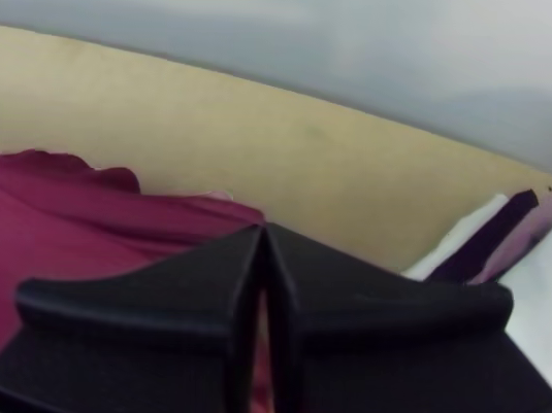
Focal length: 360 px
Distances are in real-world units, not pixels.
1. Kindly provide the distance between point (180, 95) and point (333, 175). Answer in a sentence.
A straight line from point (180, 95) to point (333, 175) would be 6.7 in long.
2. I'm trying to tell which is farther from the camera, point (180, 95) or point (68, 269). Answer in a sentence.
Ranking point (180, 95) and point (68, 269) by depth, the farther comes out as point (180, 95).
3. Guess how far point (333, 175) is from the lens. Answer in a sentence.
The estimated depth of point (333, 175) from the camera is 12.6 in.
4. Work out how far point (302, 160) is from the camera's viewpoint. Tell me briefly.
The range from the camera to point (302, 160) is 12.7 in.
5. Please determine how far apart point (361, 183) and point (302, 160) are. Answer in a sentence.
The real-world distance between point (361, 183) and point (302, 160) is approximately 2.3 in.
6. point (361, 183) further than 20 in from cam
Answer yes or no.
no
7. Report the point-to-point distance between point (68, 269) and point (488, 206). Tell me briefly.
The Euclidean distance from point (68, 269) to point (488, 206) measures 14.7 in.
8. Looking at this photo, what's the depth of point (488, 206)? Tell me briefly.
Point (488, 206) is at a depth of 11.1 in.
